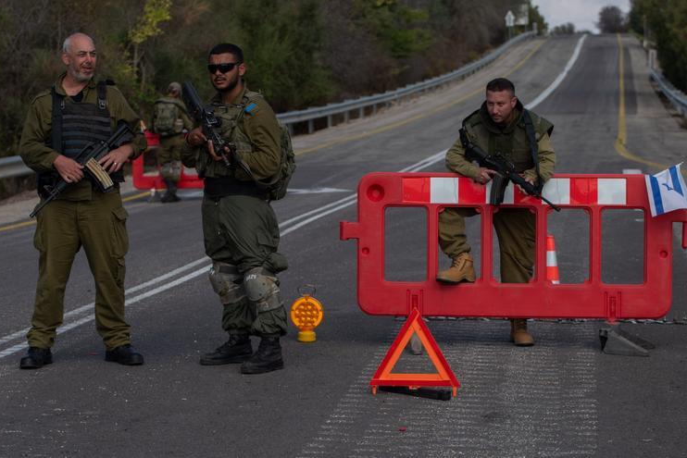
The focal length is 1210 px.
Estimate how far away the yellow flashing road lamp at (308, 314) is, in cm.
816.4
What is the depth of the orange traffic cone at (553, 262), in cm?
891.0
